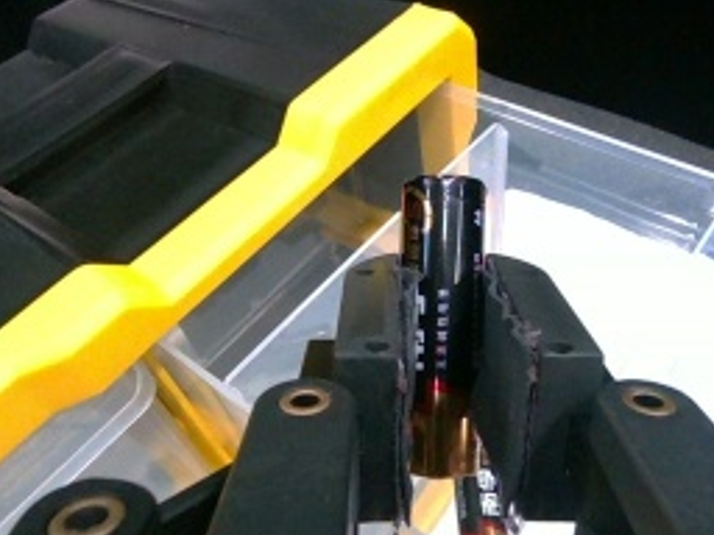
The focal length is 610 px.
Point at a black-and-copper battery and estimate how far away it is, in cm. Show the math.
Position in the image: (444, 199)
Endpoints: (443, 179), (443, 475)
Size in pixels = 475 - 179 = 296 px
Physical size: about 4.8 cm
Depth = focal length * physical size / size in pixels = 610 * 4.8 / 296 = 9.9 cm
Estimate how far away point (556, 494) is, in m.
0.080
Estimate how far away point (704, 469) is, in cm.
6.1
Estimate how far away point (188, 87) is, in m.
0.181
